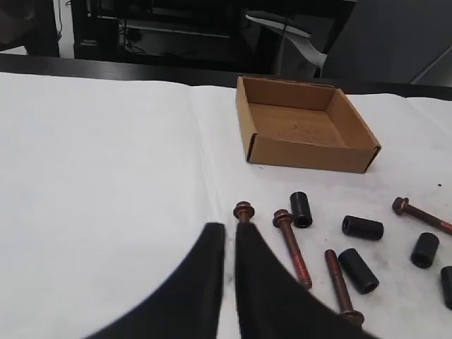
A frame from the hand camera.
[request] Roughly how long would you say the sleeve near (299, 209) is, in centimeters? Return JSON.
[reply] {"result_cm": 4}
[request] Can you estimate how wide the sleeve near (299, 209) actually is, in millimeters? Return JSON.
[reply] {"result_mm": 17}
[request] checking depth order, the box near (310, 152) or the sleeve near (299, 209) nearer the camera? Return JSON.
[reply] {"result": "sleeve"}
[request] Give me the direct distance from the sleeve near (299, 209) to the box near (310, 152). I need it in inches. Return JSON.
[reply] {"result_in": 3}
